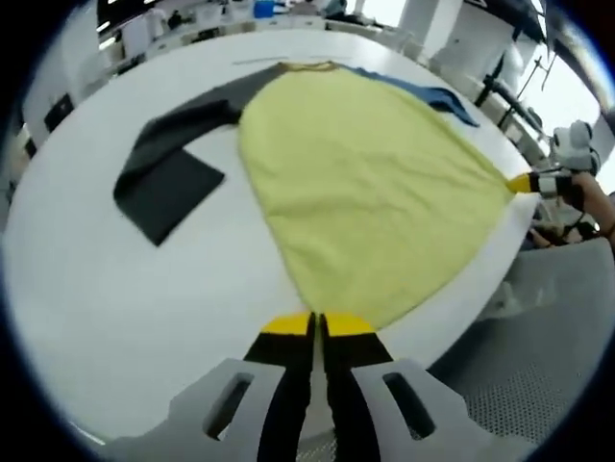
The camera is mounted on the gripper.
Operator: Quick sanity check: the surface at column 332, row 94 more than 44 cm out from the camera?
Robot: no
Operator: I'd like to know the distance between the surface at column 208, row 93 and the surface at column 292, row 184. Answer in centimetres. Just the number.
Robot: 23.0
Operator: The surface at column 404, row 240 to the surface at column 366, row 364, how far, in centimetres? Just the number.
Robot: 11.1
